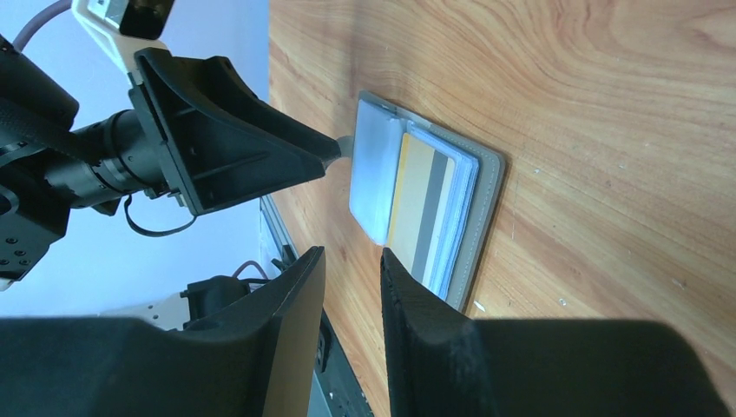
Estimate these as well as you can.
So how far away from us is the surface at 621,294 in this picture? ~13 cm
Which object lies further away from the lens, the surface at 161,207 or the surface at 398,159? The surface at 161,207
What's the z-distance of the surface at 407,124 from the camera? ~24 cm
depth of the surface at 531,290 ~17 cm
